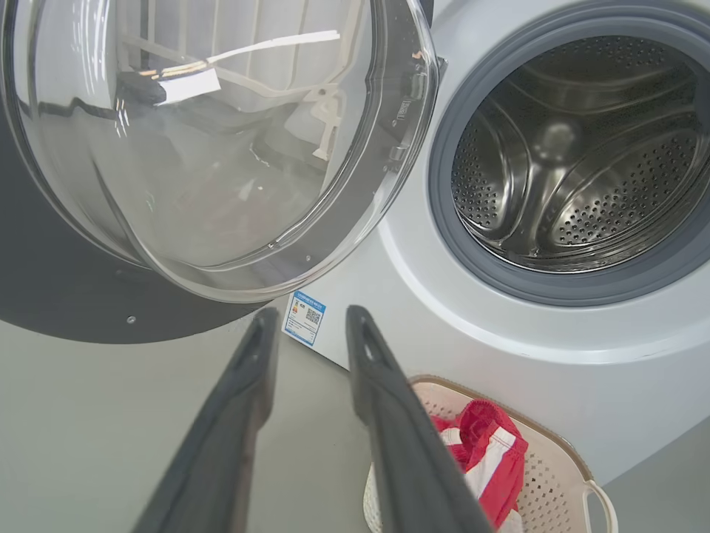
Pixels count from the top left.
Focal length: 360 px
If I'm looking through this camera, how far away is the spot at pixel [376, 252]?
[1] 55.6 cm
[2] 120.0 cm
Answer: 1
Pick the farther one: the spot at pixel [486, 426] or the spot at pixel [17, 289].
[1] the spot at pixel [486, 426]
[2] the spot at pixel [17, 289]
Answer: 1
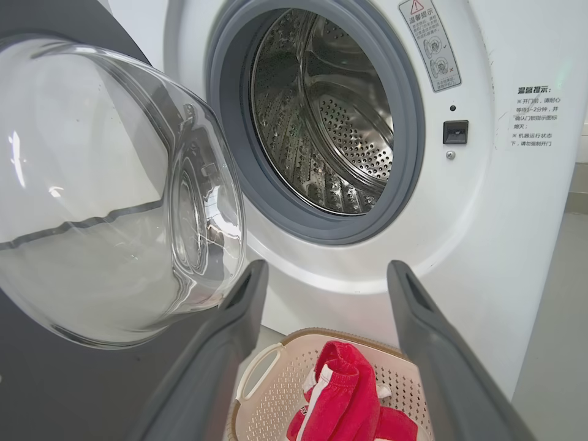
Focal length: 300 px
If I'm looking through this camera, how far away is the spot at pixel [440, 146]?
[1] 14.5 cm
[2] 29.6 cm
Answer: 2
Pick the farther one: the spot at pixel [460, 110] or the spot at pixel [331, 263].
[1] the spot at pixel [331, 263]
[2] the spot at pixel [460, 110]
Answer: 1
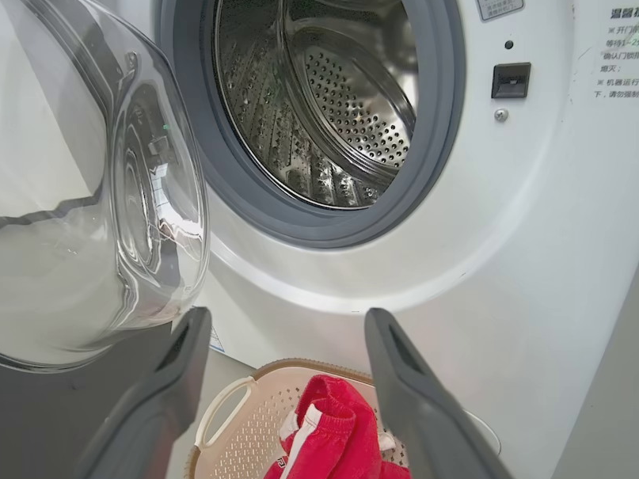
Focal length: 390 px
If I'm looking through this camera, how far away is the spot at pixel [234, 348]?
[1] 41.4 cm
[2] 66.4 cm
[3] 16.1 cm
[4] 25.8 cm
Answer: 2
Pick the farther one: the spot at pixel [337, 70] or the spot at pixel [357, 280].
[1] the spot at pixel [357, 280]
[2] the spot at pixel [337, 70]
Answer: 2
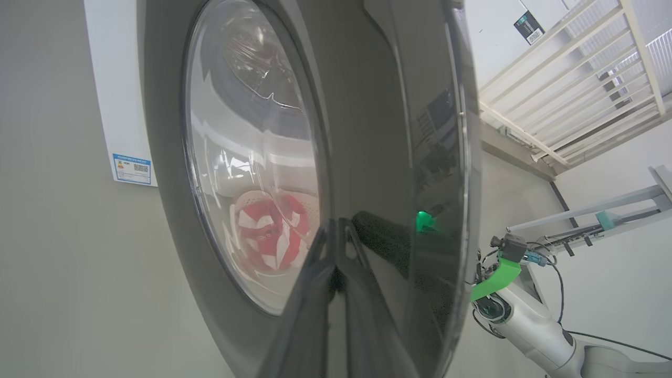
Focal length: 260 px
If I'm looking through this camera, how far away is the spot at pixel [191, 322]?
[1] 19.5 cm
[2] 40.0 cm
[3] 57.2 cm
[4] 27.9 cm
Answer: 3
